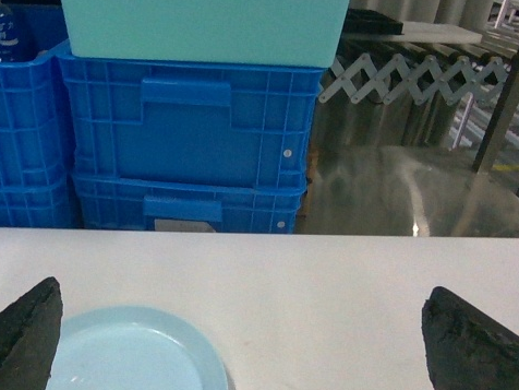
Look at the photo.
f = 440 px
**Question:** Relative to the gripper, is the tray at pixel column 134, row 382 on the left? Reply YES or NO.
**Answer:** YES

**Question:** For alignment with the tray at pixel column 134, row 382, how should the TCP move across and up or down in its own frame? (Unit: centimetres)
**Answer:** 6.8 centimetres left, 25.2 centimetres down

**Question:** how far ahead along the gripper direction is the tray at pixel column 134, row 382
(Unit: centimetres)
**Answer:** 16.3 centimetres

